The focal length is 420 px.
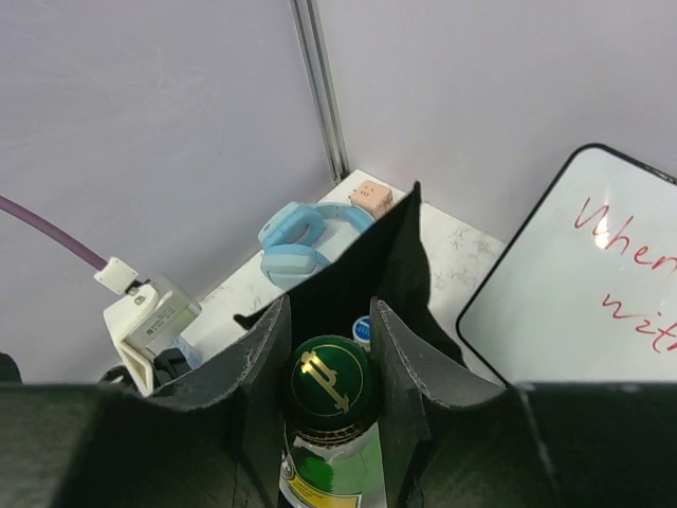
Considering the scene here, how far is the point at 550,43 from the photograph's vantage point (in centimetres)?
43.2

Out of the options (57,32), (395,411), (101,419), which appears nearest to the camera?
(101,419)

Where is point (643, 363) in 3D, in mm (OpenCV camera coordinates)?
(318, 112, 423)

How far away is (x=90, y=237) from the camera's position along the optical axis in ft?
1.961

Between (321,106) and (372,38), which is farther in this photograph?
(321,106)

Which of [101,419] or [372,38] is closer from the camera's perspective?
[101,419]

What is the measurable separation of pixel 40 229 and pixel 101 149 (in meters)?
0.361

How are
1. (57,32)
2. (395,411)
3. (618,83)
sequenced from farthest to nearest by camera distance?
(57,32) → (618,83) → (395,411)

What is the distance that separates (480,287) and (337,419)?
48.8 centimetres

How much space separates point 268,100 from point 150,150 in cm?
21.4

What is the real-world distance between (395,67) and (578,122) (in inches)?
10.56

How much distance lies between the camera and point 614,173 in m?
0.436

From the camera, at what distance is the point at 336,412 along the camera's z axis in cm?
11.1

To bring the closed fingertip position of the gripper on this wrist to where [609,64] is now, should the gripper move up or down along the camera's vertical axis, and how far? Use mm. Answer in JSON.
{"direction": "up", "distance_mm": 210}

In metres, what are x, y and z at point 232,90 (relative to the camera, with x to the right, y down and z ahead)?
(-0.162, -0.256, 0.641)

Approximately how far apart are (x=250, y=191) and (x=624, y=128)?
0.572m

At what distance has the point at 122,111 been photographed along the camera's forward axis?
0.546 metres

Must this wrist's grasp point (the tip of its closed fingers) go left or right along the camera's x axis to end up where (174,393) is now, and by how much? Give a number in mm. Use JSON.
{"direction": "left", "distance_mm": 26}

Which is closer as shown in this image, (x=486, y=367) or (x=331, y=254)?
(x=486, y=367)

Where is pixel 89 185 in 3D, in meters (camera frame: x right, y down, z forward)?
(-0.339, -0.095, 0.562)

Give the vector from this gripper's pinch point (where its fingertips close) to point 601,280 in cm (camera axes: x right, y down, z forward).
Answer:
(29.3, 0.8, 30.1)

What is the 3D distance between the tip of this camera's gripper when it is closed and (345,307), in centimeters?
24.4

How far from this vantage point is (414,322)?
428mm

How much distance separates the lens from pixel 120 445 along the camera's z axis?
40 millimetres

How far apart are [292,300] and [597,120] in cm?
38.7

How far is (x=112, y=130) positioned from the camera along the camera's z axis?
0.549m

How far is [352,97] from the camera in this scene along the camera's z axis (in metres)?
0.727
